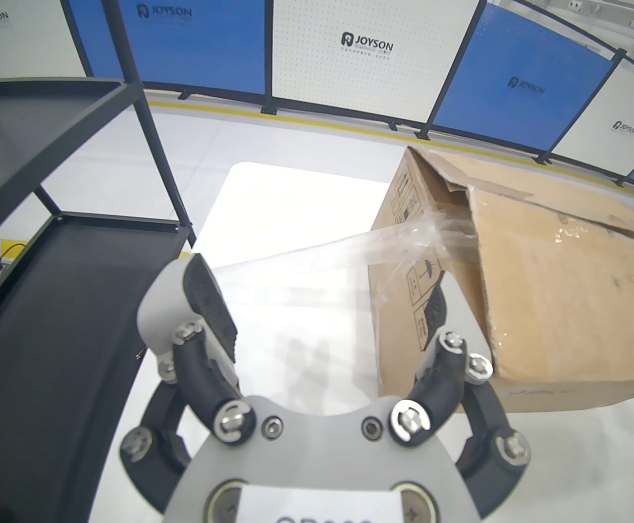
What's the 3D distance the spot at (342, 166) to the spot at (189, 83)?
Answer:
Roughly 1.490 metres
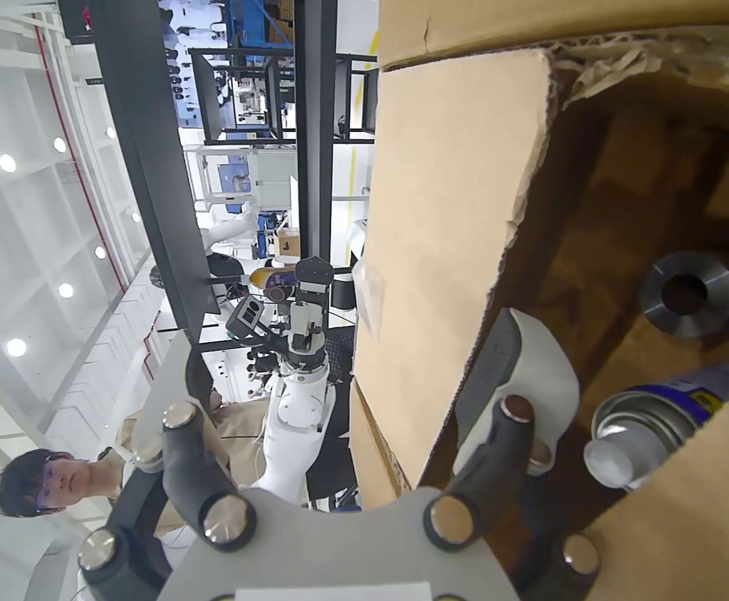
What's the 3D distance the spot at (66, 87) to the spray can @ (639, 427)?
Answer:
Roughly 5.897 metres
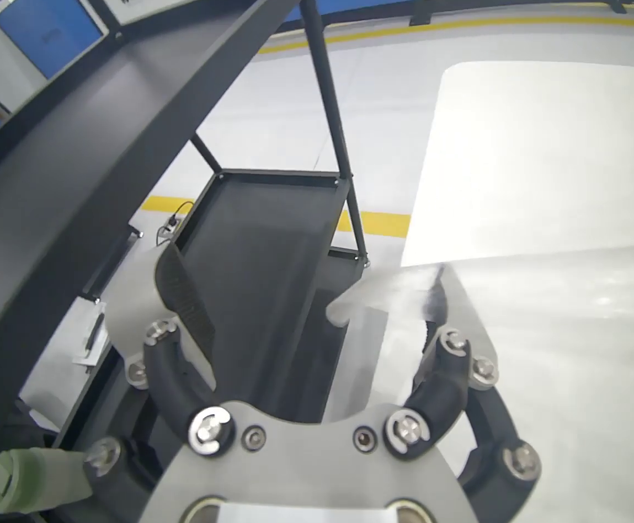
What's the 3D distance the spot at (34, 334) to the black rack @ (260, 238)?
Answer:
Roughly 0.464 metres
